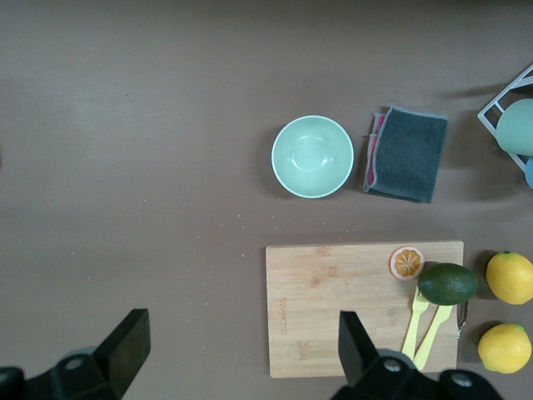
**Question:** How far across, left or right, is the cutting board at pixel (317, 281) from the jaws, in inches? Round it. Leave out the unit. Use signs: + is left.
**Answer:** -4

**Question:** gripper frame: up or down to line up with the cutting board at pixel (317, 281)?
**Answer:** down

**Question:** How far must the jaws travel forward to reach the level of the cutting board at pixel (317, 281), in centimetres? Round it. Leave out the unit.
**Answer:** 36

